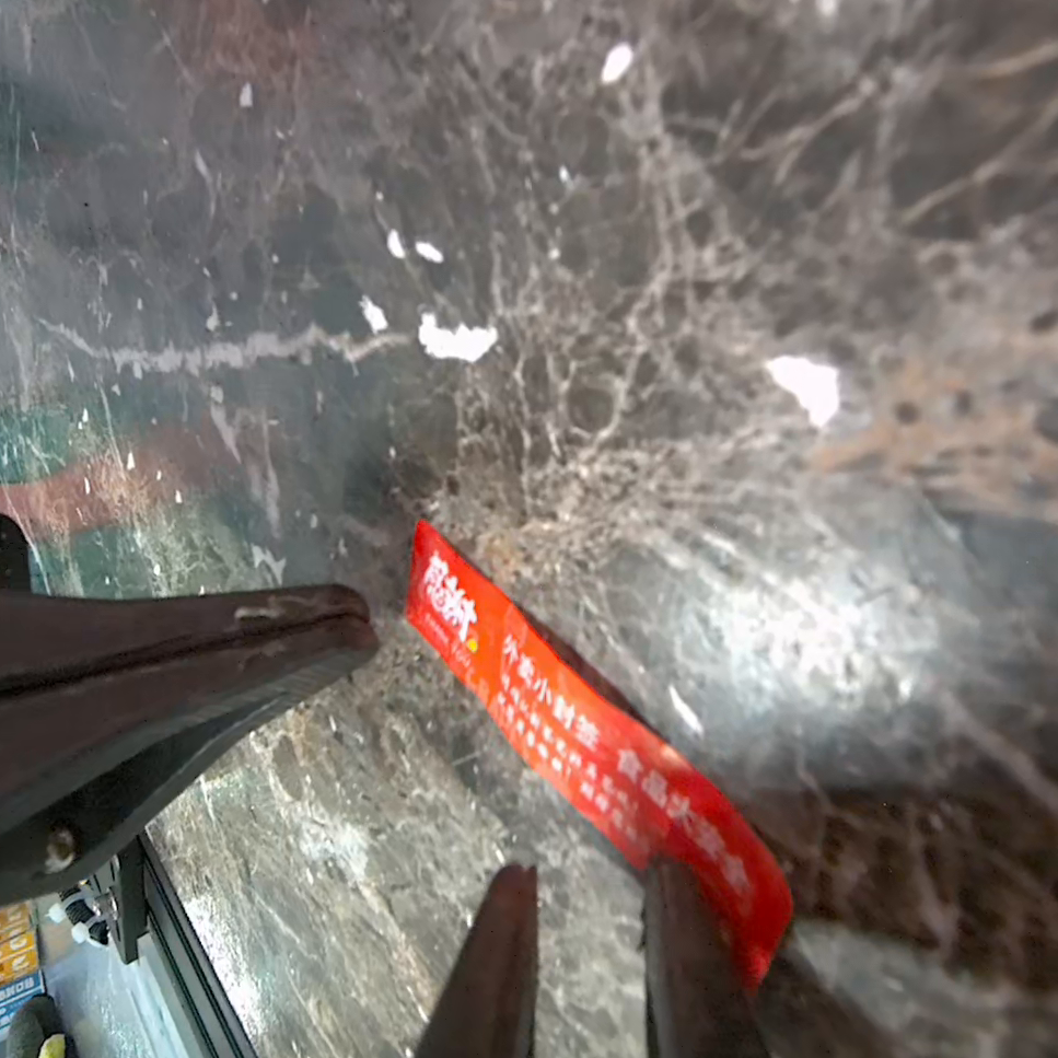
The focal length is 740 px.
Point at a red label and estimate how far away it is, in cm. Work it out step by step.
Location: (584, 734)
Edge pixels: (411, 560), (782, 940)
Apparent span = sqrt((782 - 411)**2 + (940 - 560)**2) = 531 px
Real span ~ 7.6 cm
Distance = focal length * real span / apparent span = 740 * 7.6 / 531 = 10.6 cm
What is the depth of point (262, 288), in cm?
15.5
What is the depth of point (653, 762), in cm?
9.4
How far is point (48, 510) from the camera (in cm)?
35.5
